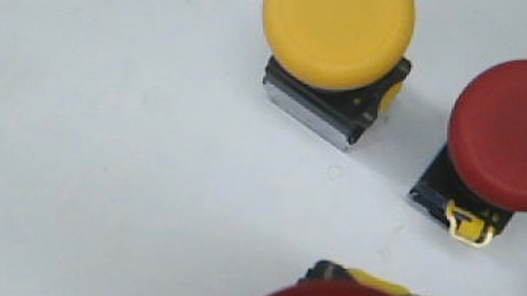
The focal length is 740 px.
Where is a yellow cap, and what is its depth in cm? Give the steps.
Position in the image: (340, 8)
Edges: (265, 14), (414, 14)
Span in the image = 414 − 265 = 149 px
True span ≈ 3.7 cm
Distance = focal length × true span / span in the image = 740 × 3.7 / 149 = 18.4 cm
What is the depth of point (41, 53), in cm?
26.0
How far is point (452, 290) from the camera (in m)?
0.252
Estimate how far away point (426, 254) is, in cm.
25.4
